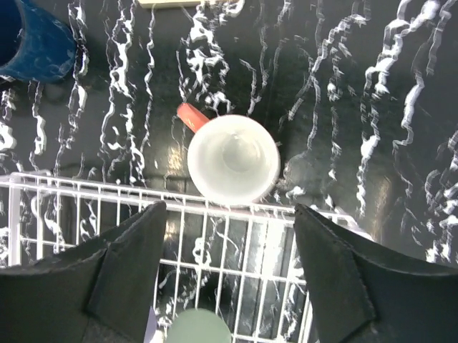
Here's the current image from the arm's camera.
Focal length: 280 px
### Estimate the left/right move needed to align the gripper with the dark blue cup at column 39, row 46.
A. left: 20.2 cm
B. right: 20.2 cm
A

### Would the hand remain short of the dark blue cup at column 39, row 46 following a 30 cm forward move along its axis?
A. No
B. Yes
A

